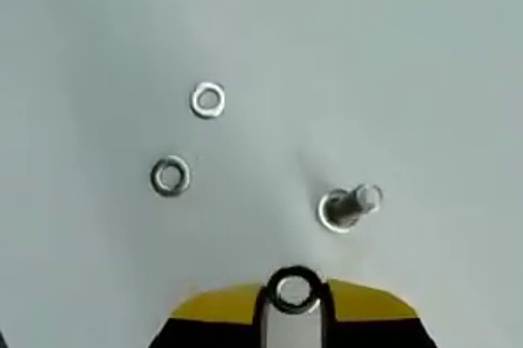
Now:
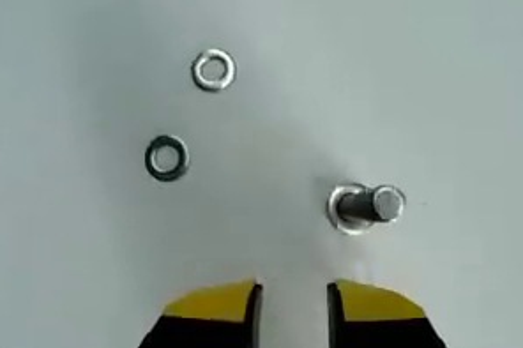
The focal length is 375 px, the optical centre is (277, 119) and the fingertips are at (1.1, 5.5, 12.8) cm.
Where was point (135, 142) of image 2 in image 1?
[139, 164]
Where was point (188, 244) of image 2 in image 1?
[190, 251]
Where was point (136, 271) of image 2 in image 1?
[140, 281]
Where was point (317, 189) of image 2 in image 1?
[308, 197]
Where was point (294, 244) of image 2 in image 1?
[288, 248]
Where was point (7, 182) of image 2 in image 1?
[21, 202]
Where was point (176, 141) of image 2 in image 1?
[178, 162]
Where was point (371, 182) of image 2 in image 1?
[353, 185]
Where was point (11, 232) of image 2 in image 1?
[25, 247]
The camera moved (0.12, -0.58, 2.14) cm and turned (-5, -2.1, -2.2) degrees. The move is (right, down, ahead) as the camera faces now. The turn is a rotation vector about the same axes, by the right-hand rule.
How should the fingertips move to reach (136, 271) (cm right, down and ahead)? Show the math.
Same point in image 1: (140, 281)
Lens distortion: noticeable, but triangulation still works here
With the camera's turn undone = (140, 281) rotated by (5, 2.1, 2.2) degrees = (154, 237)
Parallax in y = 237 − 271 = -34 px
Pixels from centre = 237 − 119 = 118 px
Depth = (focal length × move down − pixels from centre × move ahead) ÷ parallax = (375 × (-0.58) − 118 × 2.14) ÷ (-34) = (-217.5 − 252.52) ÷ (-34) = -470.02 ÷ (-34) = 13.8 cm
Right of the camera ≈ -5.8 cm
Down from the camera ≈ 6.3 cm
From the fingertips = (right, down, depth) − fingertips = (-5.8, 6.3, 13.8) − (1.1, 5.5, 12.8) = (-6.9, 0.8, 1.0) cm
Between the fingers? no
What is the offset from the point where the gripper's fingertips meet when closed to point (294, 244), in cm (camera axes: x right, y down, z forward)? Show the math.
Same point in image 1: (288, 248)
Lens distortion: small
With the camera's turn undone = (288, 248) rotated by (5, 2.1, 2.2) degrees = (297, 213)
Parallax in y = 213 − 244 = -31 px
Pixels from centre = 213 − 119 = 94 px
Depth = (focal length × move down − pixels from centre × move ahead) ÷ parallax = (375 × (-0.58) − 94 × 2.14) ÷ (-31) = (-217.5 − 201.16) ÷ (-31) = -418.66 ÷ (-31) = 13.5 cm
Right of the camera ≈ 0.6 cm
Down from the camera ≈ 4.7 cm
From the fingertips = (right, down, depth) − fingertips = (0.6, 4.7, 13.5) − (1.1, 5.5, 12.8) = (-0.5, -0.8, 0.7) cm
Between the fingers? maybe
